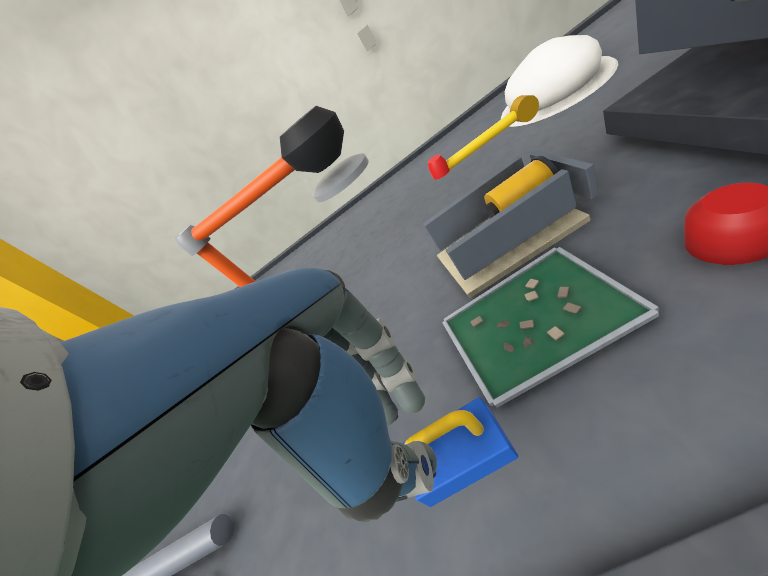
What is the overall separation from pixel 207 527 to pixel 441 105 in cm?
388.4

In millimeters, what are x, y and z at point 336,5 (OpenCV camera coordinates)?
(-438, -2605, 2719)

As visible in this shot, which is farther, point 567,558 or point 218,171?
point 218,171

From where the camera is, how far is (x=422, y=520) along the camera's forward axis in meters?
0.353

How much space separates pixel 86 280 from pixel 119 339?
497.6 cm

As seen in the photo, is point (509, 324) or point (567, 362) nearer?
point (567, 362)

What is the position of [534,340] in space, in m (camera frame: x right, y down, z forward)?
(0.209, 0.073, 0.410)

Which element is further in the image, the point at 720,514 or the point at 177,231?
the point at 177,231

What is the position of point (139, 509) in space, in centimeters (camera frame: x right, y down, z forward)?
(-5.3, 4.8, 6.3)

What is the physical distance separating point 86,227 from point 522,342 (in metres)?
4.573

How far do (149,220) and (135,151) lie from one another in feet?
2.403

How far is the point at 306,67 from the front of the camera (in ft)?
9.562

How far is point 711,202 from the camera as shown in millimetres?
339

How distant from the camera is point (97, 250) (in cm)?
341.8

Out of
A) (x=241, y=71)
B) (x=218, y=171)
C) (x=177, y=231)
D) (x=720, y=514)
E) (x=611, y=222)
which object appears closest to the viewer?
(x=720, y=514)

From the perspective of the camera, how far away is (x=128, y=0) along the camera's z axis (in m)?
2.446

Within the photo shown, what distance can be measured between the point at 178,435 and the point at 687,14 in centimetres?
69.9

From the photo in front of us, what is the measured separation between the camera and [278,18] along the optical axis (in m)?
2.686

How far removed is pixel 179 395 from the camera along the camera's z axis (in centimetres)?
7.1

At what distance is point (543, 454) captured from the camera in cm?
32.8

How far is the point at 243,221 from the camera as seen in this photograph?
357.6 centimetres

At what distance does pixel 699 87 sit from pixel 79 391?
763mm

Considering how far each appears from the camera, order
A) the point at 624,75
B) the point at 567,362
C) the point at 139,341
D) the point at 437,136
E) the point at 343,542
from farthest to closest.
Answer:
1. the point at 437,136
2. the point at 624,75
3. the point at 343,542
4. the point at 567,362
5. the point at 139,341
